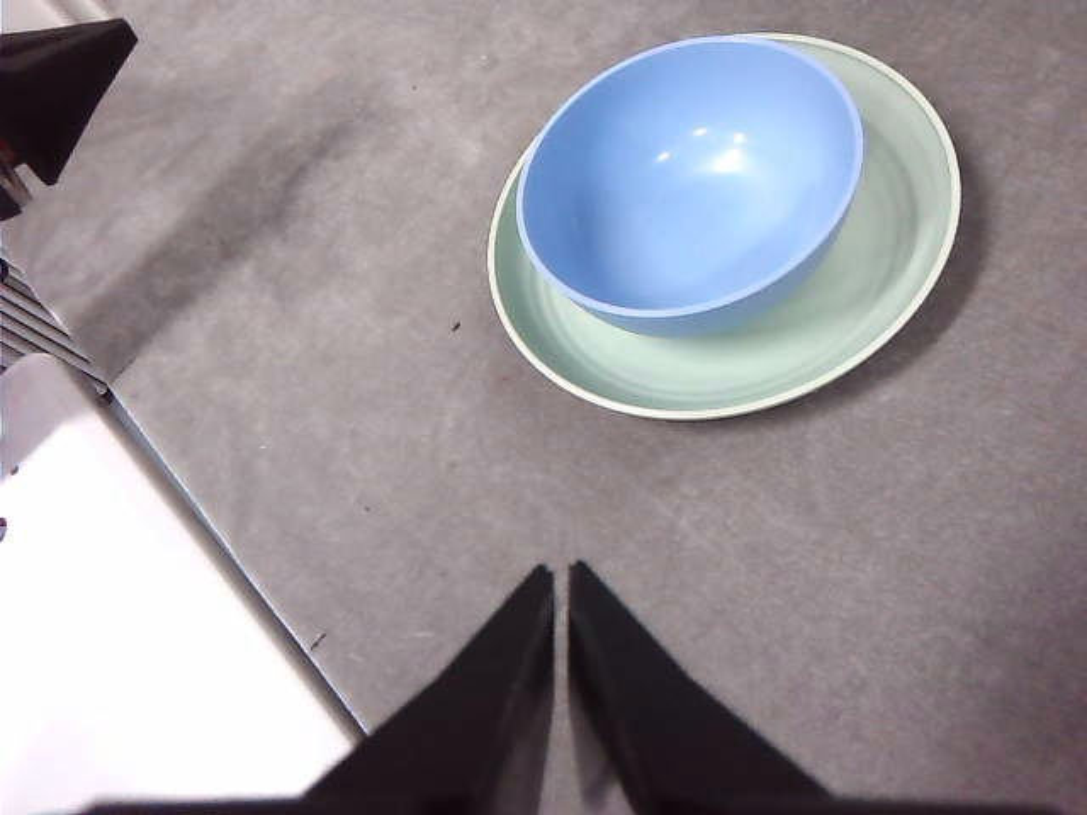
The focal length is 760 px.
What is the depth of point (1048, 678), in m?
0.24
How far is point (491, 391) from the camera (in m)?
0.36
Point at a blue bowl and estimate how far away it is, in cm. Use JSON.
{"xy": [685, 194], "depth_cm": 35.3}
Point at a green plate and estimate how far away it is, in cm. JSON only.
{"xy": [885, 262], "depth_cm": 31.1}
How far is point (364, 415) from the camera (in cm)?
37.3
